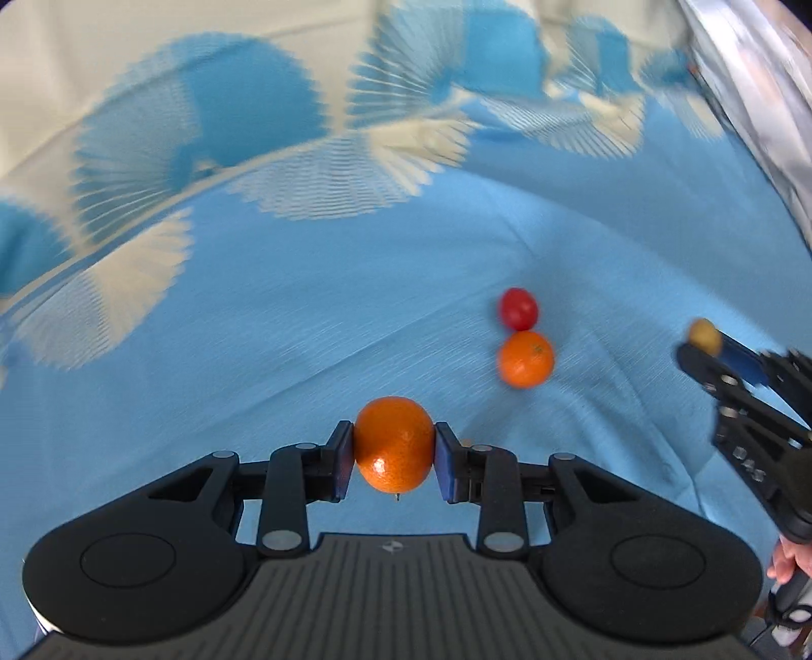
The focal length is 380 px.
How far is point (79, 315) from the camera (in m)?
0.27
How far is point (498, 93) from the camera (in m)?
0.37
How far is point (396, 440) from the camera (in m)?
0.13
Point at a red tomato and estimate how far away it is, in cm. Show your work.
Location: (518, 308)
Edge pixels: (518, 288), (518, 331)
Size in the image = 331 - 288 = 43 px
Actual size: about 2.9 cm
Depth = focal length * actual size / size in the image = 380 * 2.9 / 43 = 25.6 cm
